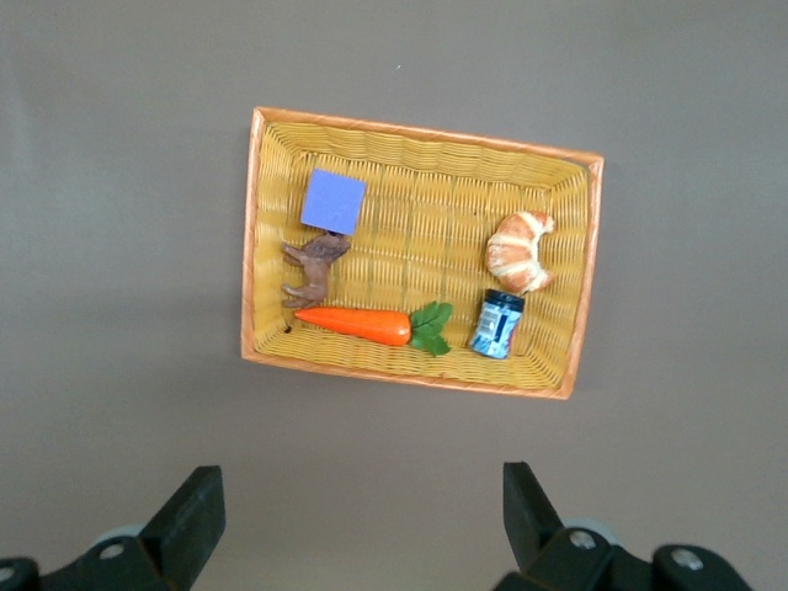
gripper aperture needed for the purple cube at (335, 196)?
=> I'd say 0.059 m.
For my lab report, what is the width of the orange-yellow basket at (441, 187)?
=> It's about 0.398 m across.
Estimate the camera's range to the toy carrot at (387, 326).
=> Estimated at 0.580 m.
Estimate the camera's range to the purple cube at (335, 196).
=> The depth is 0.524 m.
